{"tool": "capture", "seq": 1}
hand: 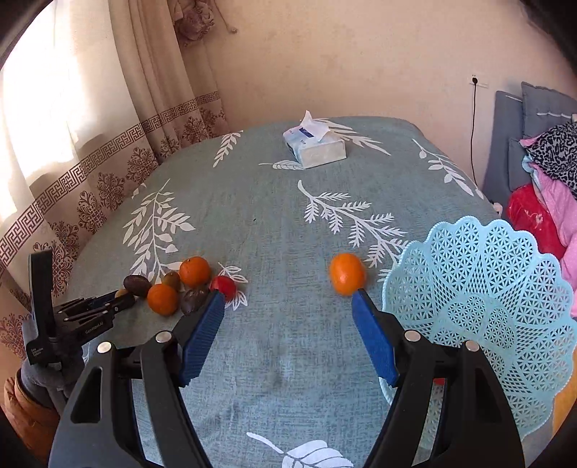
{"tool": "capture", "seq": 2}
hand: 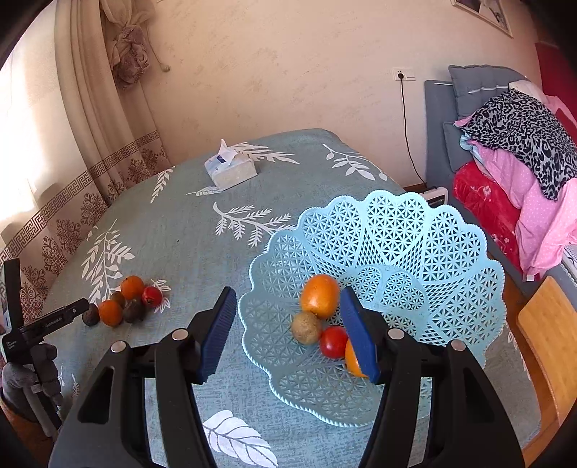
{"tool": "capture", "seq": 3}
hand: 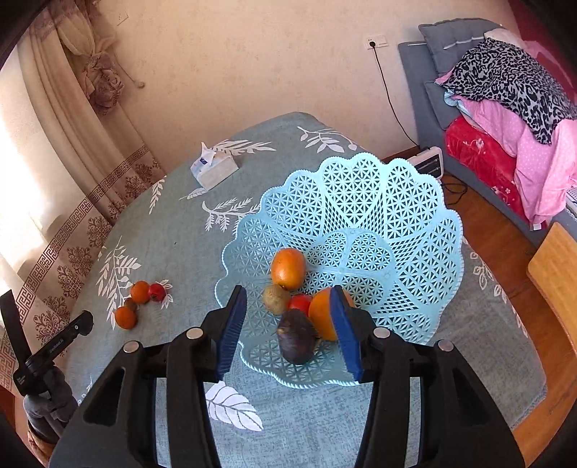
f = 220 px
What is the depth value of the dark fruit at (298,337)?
5 in
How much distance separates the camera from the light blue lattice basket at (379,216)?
9 in
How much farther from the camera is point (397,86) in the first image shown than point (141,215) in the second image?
16 in
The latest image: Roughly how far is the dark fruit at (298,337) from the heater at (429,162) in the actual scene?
54 in
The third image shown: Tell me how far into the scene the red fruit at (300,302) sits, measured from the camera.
7 in
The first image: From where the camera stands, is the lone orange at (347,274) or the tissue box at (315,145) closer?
The lone orange
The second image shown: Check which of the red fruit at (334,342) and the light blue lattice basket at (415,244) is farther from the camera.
The light blue lattice basket
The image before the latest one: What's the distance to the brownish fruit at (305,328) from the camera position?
6 in
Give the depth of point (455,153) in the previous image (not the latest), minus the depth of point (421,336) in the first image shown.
37 in
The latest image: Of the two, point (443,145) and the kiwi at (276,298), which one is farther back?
Point (443,145)
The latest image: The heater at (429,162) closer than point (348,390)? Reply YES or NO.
NO
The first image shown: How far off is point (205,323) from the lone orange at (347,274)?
6 in
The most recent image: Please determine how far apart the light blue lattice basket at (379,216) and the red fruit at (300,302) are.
5 in
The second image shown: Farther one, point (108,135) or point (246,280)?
Point (108,135)
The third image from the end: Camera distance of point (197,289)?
9 in
